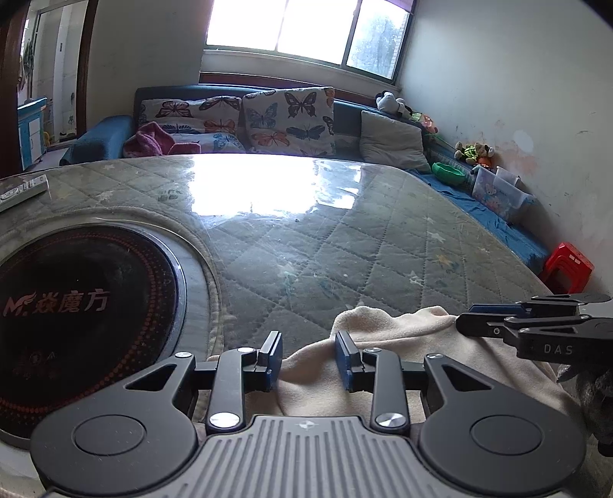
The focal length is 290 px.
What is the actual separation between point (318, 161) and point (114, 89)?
1.68 m

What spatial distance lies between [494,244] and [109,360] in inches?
20.55

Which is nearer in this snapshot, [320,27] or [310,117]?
[310,117]

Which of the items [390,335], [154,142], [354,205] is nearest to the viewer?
[390,335]

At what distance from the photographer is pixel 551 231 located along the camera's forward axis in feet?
4.70

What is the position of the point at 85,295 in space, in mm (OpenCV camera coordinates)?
(-176, 21, 173)

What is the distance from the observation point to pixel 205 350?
16.9 cm

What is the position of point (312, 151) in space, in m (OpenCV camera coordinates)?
(0.022, -0.754, 1.713)

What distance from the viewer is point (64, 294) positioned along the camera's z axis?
167 mm

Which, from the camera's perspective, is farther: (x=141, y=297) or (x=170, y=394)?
(x=141, y=297)

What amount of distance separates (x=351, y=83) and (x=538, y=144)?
184.2 centimetres

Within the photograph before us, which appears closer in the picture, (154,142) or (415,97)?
(154,142)

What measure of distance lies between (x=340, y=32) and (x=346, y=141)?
1.43 meters

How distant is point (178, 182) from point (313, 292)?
0.25 meters

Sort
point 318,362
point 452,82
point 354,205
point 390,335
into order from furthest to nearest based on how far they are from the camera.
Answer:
point 452,82 → point 354,205 → point 390,335 → point 318,362

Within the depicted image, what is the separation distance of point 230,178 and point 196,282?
0.21 meters

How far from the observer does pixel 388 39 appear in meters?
2.25

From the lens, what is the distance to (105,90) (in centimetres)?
116.9

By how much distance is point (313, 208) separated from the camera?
350 mm

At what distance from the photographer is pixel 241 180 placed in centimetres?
37.7

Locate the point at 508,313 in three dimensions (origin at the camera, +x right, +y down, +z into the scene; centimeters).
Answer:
(16.4, 3.6, 19.0)

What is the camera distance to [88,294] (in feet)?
0.57

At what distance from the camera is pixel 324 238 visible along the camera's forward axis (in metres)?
0.30
